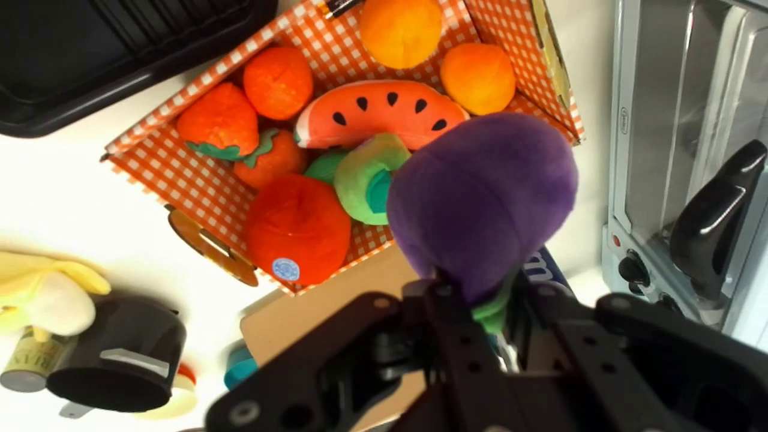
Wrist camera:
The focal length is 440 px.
The width of the purple plush seen at (481, 200) is 6.5cm.
The estimated depth of the purple plush seen at (481, 200) from the camera is 13.0cm.
In the real scene, the purple plush seen at (481, 200) and the watermelon slice seen at (366, 108) are separated by 21.0cm, point to point.
